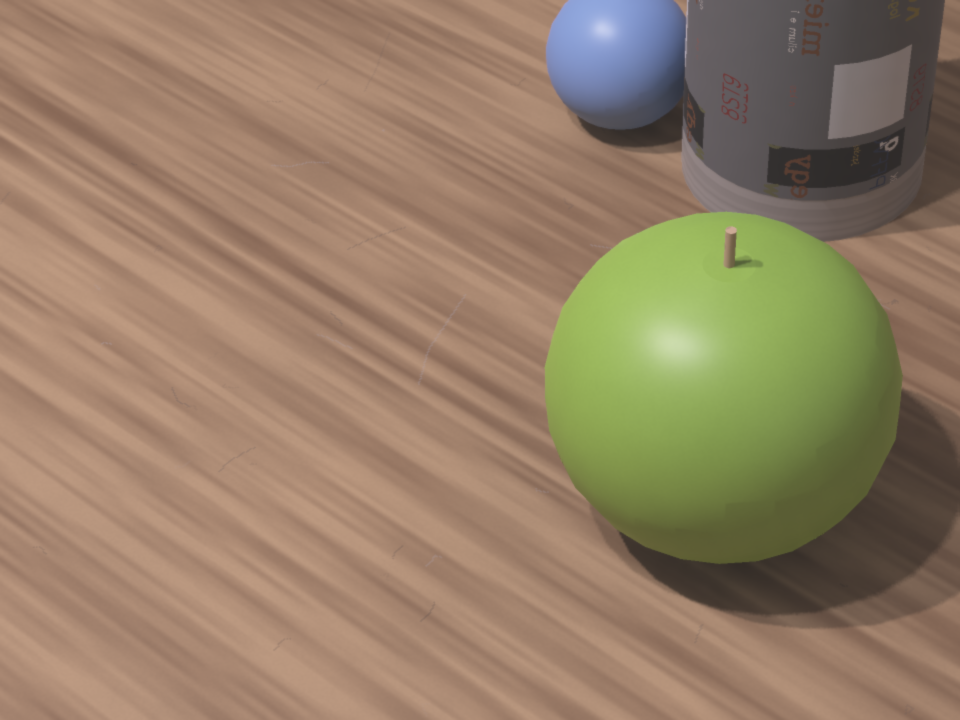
Prompt: Depth to the spot at pixel 551,302, please.
Response: 64.8 centimeters

Prompt: By what amount is the spot at pixel 727,191 deeper than the spot at pixel 663,253?
Response: 11.4 centimeters

Prompt: Report the depth value at the ball at 618,60.
Response: 67.0 centimeters

